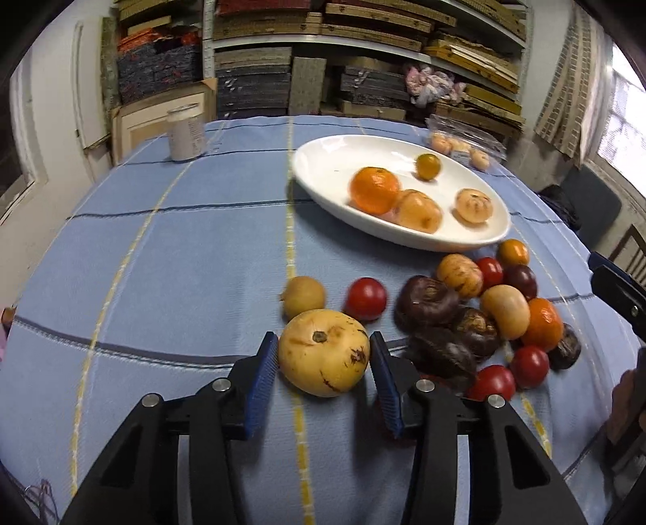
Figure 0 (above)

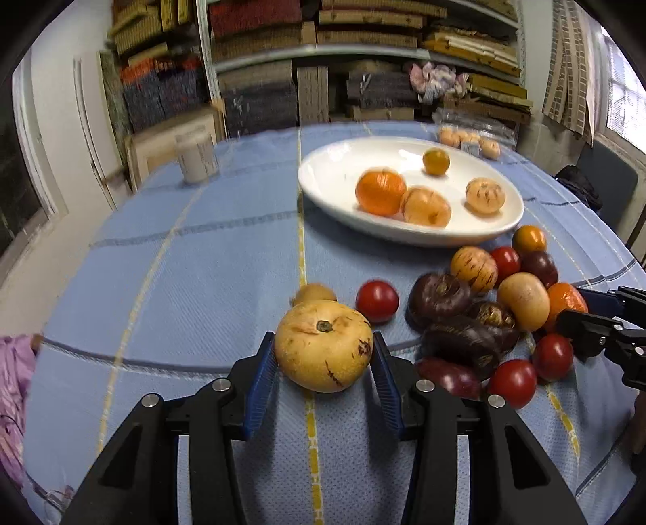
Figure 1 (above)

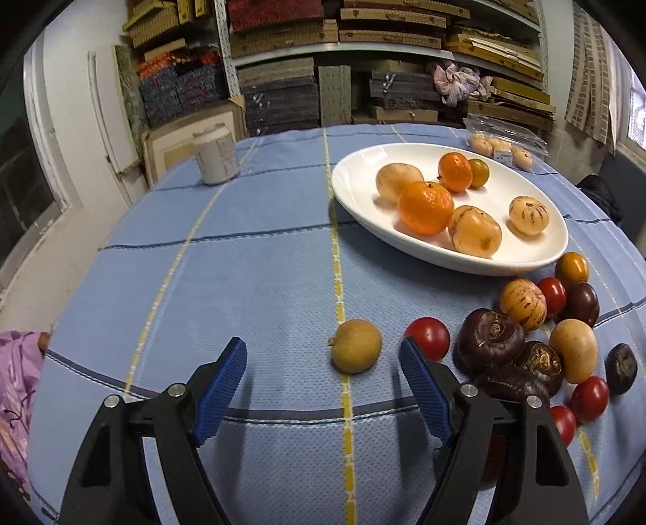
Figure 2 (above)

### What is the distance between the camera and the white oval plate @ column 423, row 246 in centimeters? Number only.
14.4

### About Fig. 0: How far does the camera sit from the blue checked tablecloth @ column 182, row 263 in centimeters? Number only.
18.0

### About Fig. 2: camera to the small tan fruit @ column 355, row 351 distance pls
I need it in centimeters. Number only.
12.0

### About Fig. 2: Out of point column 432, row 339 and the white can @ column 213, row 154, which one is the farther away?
white can @ column 213, row 154

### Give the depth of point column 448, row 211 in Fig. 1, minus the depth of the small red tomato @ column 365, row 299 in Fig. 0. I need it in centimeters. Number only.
3.3

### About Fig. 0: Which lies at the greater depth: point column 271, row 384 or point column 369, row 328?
point column 369, row 328

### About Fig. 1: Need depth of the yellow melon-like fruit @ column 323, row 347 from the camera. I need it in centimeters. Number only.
10.1

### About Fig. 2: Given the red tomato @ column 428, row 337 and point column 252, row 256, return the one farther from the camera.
point column 252, row 256

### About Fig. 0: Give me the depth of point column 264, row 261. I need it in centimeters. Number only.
18.8

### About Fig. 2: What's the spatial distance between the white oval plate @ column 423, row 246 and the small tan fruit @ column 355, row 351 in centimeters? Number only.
7.6

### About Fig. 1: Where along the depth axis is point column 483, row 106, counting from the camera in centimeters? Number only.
93.6

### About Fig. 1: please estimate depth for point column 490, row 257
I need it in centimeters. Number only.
15.3

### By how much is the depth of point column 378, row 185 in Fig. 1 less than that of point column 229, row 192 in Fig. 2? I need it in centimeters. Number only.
11.4

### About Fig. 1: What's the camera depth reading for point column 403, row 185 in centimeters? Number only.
20.3

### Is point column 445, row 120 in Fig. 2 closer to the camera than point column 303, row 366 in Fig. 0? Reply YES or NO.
NO.

